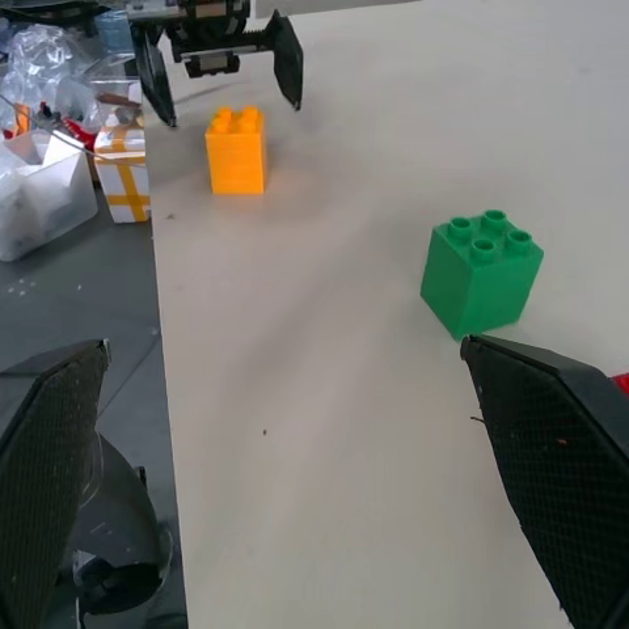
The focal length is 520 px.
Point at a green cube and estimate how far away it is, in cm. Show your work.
Location: (484, 261)
Opposite edges: (423, 286), (542, 256)
Apparent size = sqrt((542 - 423)^2 + (286 - 256)^2) = 123 px
Physical size: about 4.8 cm
Distance from the camera = focal length * physical size / apparent size = 520 * 4.8 / 123 = 20.3 cm
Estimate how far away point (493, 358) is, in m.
0.091
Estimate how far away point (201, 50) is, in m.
0.349
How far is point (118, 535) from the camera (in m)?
0.511
